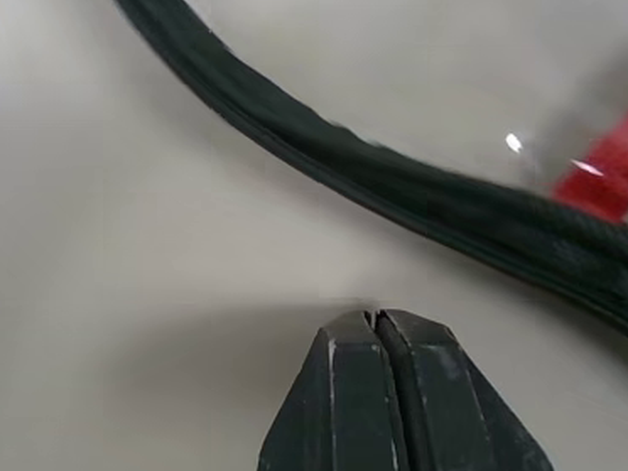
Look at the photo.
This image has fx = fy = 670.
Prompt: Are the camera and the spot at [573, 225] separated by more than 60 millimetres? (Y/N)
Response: Y

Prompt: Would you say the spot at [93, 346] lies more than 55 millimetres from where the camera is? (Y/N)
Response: Y

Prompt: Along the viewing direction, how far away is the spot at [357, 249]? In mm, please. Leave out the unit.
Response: 107

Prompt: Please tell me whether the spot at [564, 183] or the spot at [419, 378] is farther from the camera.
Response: spot at [564, 183]

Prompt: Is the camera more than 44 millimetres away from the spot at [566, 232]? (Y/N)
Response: Y

